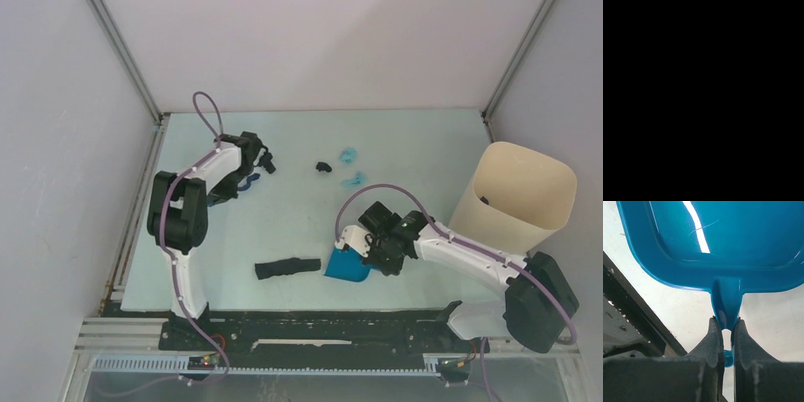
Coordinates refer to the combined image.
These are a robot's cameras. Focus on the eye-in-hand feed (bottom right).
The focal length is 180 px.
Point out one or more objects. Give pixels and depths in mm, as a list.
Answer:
- dustpan (733, 238): 135 mm

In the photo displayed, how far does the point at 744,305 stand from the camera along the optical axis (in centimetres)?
19.7

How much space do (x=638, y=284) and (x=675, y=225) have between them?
0.257 feet

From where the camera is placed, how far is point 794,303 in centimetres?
19.0

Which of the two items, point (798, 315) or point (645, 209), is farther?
point (798, 315)

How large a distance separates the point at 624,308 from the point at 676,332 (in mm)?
64

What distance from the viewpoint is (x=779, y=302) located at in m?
0.190

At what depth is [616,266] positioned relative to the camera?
17.8cm

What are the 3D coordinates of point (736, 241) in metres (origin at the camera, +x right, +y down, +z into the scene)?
(0.025, -0.045, 0.135)

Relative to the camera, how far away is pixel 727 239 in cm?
13.6

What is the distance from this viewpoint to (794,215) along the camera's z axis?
0.124m

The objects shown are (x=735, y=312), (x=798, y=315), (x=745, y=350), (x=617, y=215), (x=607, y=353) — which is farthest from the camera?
(x=607, y=353)

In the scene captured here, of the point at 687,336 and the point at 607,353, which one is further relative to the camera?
the point at 607,353

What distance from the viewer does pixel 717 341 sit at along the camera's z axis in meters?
0.096

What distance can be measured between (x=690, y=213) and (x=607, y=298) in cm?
12.4

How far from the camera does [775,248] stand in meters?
0.131

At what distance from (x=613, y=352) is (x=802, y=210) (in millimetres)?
266

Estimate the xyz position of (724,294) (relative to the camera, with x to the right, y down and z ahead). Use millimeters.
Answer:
(15, -5, 121)
